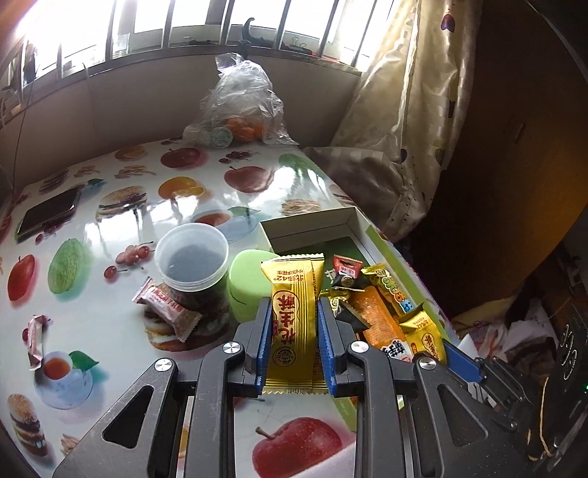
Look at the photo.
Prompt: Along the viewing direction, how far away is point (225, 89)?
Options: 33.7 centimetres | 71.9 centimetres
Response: 33.7 centimetres

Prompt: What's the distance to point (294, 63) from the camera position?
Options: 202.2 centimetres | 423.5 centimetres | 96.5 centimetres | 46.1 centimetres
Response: 46.1 centimetres

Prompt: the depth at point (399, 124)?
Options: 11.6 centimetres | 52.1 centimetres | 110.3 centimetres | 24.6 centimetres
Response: 52.1 centimetres

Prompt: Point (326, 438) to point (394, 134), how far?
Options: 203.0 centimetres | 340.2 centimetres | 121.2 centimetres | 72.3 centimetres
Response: 72.3 centimetres

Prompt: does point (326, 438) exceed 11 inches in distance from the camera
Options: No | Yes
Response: No

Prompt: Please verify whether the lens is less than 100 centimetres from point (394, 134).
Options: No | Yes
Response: Yes

